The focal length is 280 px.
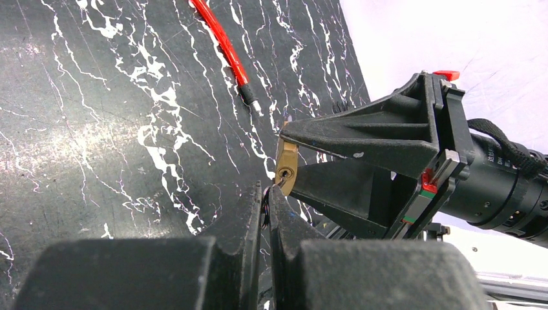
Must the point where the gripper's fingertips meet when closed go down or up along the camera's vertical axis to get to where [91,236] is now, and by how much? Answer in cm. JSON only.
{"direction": "down", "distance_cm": 5.0}

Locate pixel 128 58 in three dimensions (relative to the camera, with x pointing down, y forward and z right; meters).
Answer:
(-0.102, 0.284, -0.143)

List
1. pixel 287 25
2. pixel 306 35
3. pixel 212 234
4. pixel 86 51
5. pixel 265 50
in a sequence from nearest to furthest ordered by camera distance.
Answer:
pixel 212 234 < pixel 86 51 < pixel 265 50 < pixel 287 25 < pixel 306 35

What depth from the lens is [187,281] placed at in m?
0.03

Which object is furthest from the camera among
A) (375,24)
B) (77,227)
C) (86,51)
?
(375,24)

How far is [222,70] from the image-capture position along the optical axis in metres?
0.37

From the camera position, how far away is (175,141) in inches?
11.99

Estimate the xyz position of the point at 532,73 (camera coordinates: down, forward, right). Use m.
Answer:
(-0.149, 0.486, 0.464)

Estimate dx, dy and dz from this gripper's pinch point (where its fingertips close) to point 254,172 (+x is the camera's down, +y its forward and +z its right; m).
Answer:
(0.002, 0.225, -0.017)

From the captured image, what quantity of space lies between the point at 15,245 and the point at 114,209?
0.07 m

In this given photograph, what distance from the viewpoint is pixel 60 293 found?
0.03 metres

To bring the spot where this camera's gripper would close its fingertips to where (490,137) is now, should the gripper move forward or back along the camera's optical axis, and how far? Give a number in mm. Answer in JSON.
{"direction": "forward", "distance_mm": 31}

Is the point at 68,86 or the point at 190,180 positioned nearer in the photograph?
the point at 68,86

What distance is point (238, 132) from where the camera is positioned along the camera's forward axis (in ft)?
1.20

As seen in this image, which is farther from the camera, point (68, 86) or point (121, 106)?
point (121, 106)

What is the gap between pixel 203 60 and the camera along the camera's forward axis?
1.141 feet

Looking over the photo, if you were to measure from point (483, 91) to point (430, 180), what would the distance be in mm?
527

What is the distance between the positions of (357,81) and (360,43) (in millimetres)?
103

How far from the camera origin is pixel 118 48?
278 mm

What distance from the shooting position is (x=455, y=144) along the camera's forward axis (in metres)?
0.15

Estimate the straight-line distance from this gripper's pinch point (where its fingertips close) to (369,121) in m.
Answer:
0.08

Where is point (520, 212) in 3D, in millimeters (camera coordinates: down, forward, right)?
(32, 161, 147)

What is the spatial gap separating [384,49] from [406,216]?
0.58m

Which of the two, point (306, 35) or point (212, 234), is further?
point (306, 35)

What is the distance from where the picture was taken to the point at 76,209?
0.23 meters

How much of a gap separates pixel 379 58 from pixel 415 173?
58.2cm

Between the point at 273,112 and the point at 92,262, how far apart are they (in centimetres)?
39.7
